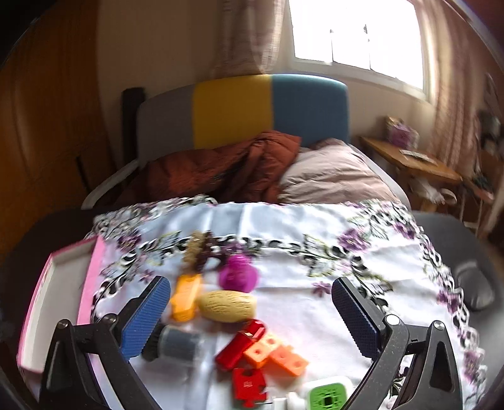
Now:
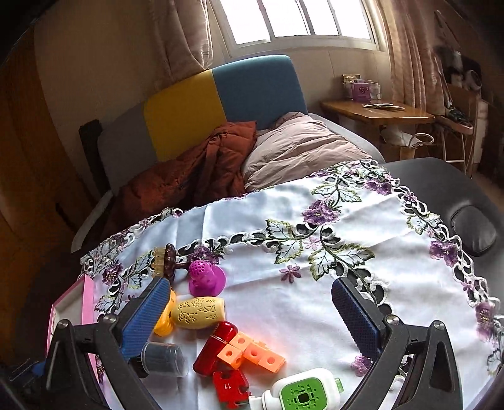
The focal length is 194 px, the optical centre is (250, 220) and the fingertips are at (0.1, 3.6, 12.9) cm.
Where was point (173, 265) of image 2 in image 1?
[210, 252]
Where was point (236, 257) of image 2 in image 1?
[270, 261]
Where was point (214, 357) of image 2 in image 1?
[239, 352]
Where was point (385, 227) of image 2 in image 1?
[405, 268]
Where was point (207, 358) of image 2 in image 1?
[232, 352]
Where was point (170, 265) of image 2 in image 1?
[208, 251]
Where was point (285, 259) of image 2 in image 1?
[317, 274]
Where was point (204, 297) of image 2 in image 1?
[236, 292]
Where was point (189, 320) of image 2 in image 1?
[217, 312]
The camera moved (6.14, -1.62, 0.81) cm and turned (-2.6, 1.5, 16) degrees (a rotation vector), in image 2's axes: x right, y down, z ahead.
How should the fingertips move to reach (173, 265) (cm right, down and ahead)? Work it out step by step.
In image 1: (210, 252)
Lens distortion: too large to triangulate
Depth by eye ~ 26.1 cm
Right of the camera ~ -11.3 cm
Down from the camera ~ 6.6 cm
From the fingertips = (right, down, depth) - fingertips = (-11.3, 6.6, 26.1) - (0.1, 3.6, 12.9) = (-11.4, 3.0, 13.2) cm
Would the fingertips close on that exact spot? no
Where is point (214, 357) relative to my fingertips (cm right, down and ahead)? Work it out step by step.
In image 1: (239, 352)
Lens distortion: too large to triangulate
Depth by eye ~ 16.7 cm
Right of the camera ~ -3.9 cm
Down from the camera ~ 14.6 cm
From the fingertips = (right, down, depth) - fingertips = (-3.9, 14.6, 16.7) - (0.1, 3.6, 12.9) = (-4.0, 11.0, 3.8) cm
Would the fingertips close on that exact spot? no
